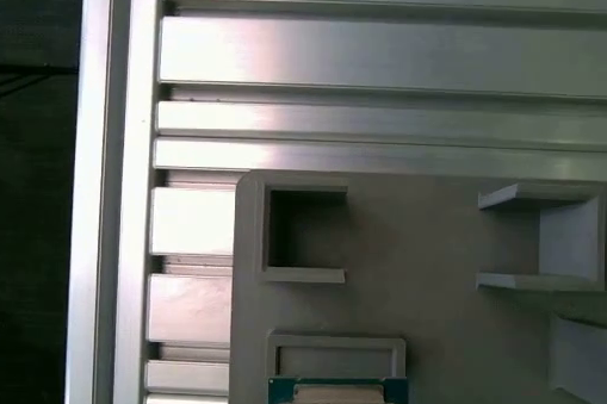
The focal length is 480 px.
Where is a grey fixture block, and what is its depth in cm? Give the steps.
Position in the image: (569, 210)
Edges: (540, 184), (540, 290)
Apparent size = 290 - 184 = 106 px
Actual size ~ 3.9 cm
Distance = focal length * actual size / apparent size = 480 * 3.9 / 106 = 17.7 cm
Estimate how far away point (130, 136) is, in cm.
21.9
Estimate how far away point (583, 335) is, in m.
0.188
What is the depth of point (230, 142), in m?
0.219
